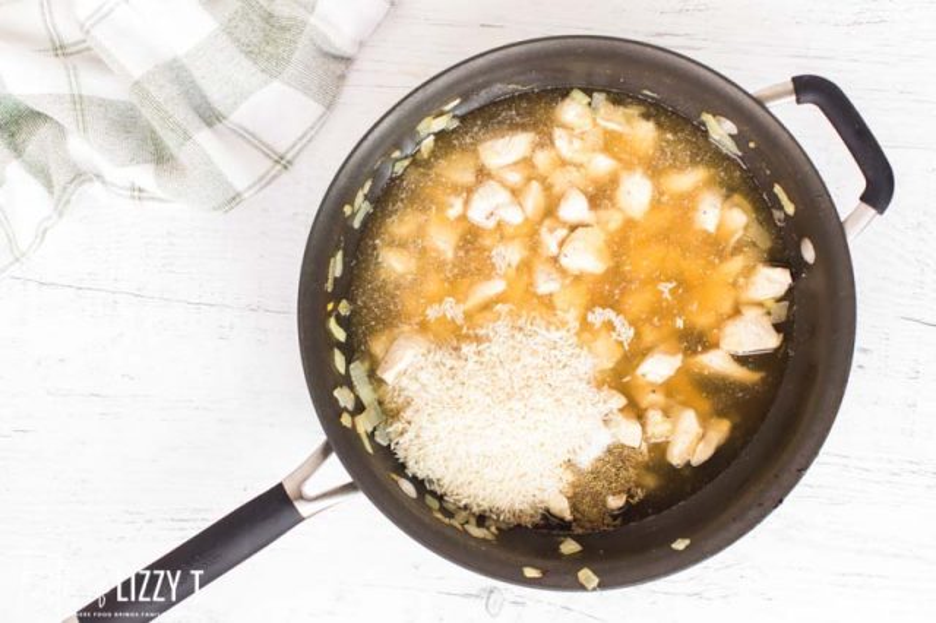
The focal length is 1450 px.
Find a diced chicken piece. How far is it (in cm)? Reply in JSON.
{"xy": [723, 366], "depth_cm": 80.8}
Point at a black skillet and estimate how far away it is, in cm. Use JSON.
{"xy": [648, 534], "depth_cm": 81.7}
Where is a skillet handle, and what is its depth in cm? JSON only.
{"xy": [848, 136], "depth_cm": 77.4}
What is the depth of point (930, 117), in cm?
84.6
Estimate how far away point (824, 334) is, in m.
0.786
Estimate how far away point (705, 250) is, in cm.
81.0
